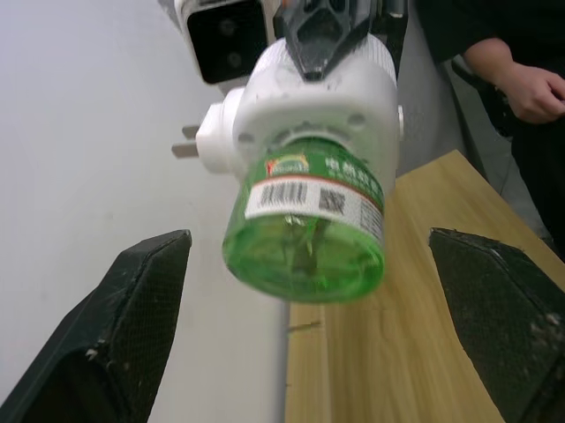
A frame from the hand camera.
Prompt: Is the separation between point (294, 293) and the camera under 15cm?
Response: Yes.

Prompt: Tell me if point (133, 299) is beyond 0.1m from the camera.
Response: No.

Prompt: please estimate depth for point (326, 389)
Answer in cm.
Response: 35.0cm.

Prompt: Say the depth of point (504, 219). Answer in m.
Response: 0.364m.

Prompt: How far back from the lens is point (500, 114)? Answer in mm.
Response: 818mm.

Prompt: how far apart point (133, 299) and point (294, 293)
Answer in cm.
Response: 4.8cm.

